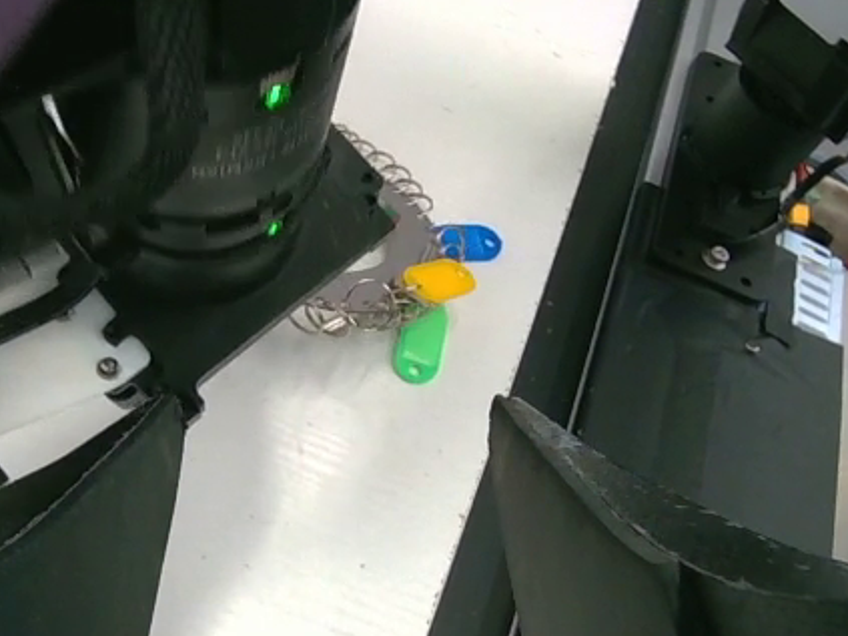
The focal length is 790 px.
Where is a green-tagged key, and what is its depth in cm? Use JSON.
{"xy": [419, 350], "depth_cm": 37.8}
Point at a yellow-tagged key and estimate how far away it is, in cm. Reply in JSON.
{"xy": [438, 281], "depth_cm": 36.4}
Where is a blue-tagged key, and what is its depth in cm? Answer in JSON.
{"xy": [464, 241], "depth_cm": 41.7}
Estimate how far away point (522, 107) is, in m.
0.49
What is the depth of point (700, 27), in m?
0.57
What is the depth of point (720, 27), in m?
0.58
